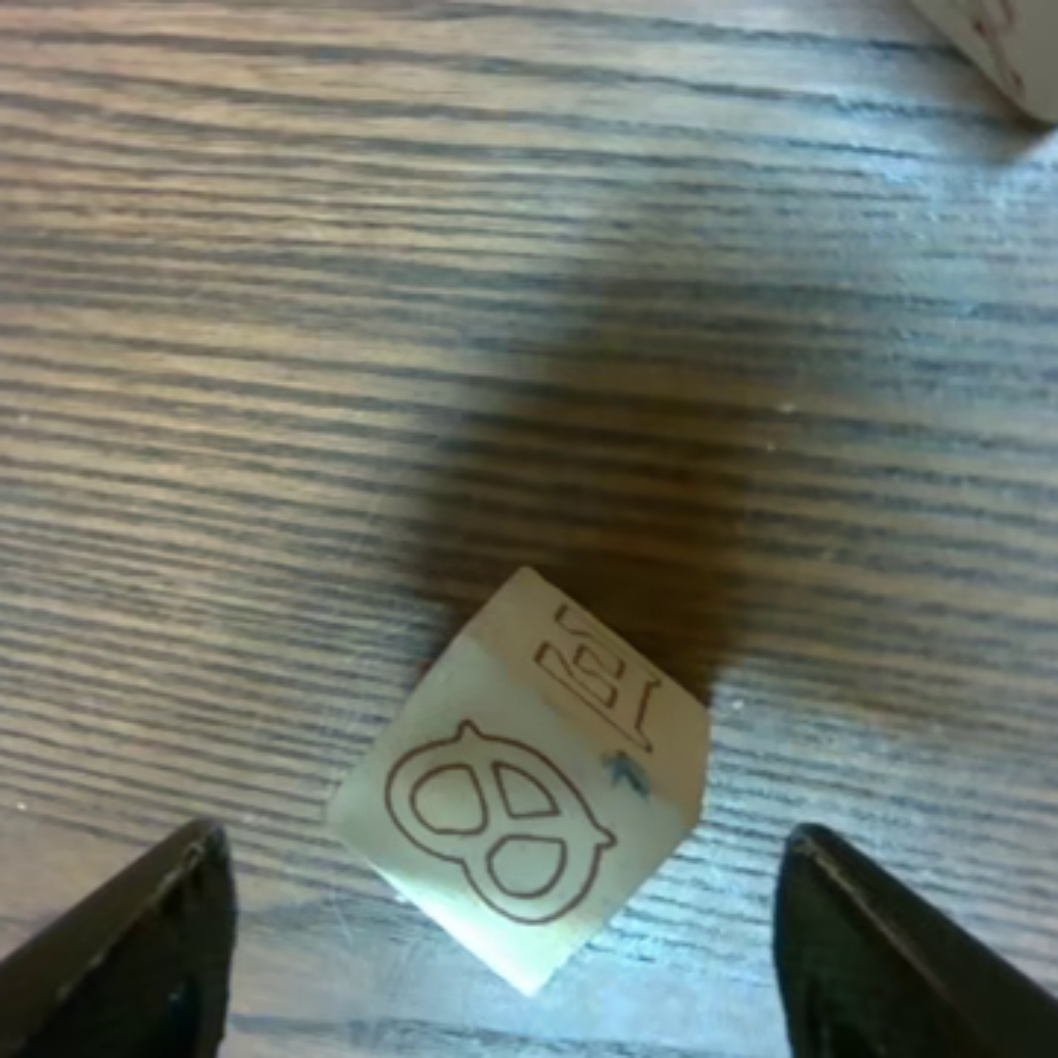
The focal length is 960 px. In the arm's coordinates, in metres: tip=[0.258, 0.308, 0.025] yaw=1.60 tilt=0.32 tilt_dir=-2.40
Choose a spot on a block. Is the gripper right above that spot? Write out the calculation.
Block: pixel (518, 803)
Going straight down, the gripper lands at: (497, 875)
Offset right in the image ~ 0.002 m
Offset up in the image ~ 0.007 m
Image right, in the arm's axes = (cos(yaw), sin(yaw)) = (cos(1.60), sin(1.60)) = (-0.029, 1.000)
Image up, in the arm's axes = (-sin(yaw), cos(yaw)) = (-1.000, -0.029)
Move = offset right * image right + offset up * image up = 0.002 * (-0.029, 1.000) + 0.007 * (-1.000, -0.029) = (-0.007, 0.002) m
Target = tip + move = (0.258, 0.308) + (-0.007, 0.002) = (0.251, 0.310) m
Length of the move = sqrt((-0.007)**2 + 0.002**2) = 0.007 m
Lined up (within 0.02 m)? 0.007 < 0.02, so yes
